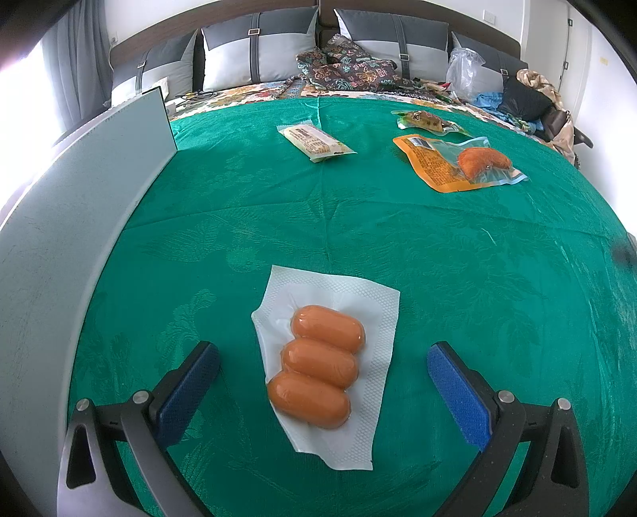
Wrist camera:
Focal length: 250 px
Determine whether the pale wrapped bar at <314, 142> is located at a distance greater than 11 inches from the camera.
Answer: No.
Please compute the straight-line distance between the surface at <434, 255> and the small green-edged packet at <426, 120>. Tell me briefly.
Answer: Somewhere around 9.4 inches.
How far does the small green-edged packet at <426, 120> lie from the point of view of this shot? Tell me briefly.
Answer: Depth: 10.3 inches.
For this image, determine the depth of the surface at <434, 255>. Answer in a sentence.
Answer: The surface at <434, 255> sits about 5.5 inches away.
